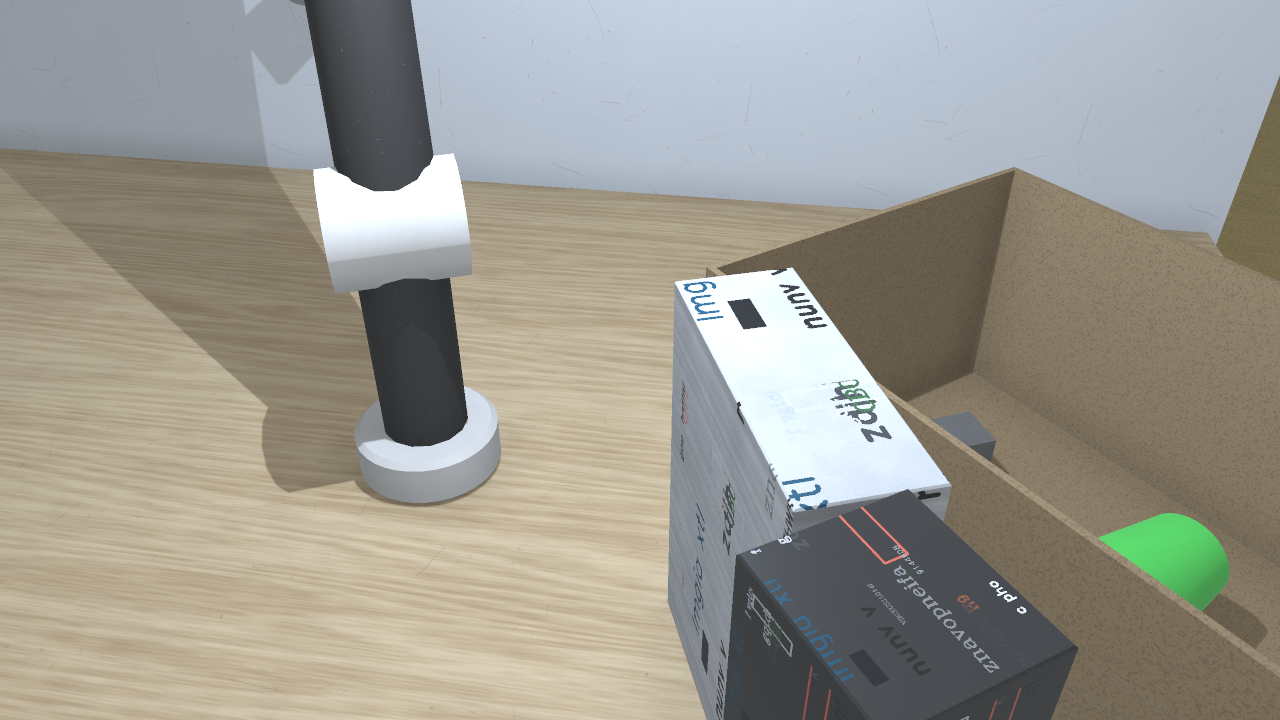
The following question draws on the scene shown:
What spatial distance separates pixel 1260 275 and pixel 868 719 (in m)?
0.442

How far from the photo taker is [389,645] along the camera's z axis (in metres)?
0.552

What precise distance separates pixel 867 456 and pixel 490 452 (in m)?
0.357

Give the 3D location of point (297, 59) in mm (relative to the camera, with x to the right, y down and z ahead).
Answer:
(-353, -310, 1014)

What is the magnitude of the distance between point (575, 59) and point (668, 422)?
1.412 ft

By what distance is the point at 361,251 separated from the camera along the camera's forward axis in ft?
1.786

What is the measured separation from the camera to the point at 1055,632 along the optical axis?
0.894 feet

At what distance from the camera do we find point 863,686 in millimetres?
258

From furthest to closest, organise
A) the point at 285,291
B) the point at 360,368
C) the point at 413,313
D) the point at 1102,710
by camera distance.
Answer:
the point at 285,291
the point at 360,368
the point at 413,313
the point at 1102,710

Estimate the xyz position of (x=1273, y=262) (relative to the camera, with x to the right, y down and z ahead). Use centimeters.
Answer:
(160.5, -24.7, 248.8)

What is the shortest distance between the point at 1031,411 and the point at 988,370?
46mm

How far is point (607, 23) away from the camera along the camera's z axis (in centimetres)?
94.1

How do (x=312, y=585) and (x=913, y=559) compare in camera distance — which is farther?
(x=312, y=585)

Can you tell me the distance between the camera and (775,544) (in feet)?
0.985

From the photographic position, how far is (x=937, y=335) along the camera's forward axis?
719 millimetres

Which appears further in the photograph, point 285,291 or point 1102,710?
point 285,291

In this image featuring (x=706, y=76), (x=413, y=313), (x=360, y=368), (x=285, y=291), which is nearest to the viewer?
(x=413, y=313)

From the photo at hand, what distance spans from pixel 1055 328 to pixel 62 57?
1030 mm

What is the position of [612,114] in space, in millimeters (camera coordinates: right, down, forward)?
(-28, -248, 992)

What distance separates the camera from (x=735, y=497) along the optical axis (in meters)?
0.399

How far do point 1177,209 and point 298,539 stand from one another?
2.785 feet

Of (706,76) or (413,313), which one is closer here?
(413,313)

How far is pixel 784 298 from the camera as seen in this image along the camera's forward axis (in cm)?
44.0
